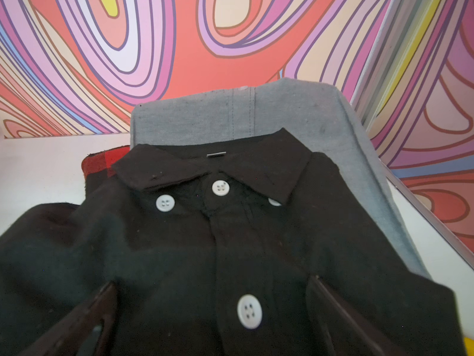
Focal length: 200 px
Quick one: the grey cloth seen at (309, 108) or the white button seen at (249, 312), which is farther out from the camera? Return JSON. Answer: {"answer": "grey cloth"}
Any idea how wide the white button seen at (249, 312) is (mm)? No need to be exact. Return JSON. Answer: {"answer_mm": 11}
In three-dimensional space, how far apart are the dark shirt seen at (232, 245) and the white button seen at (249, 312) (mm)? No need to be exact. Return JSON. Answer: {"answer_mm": 29}
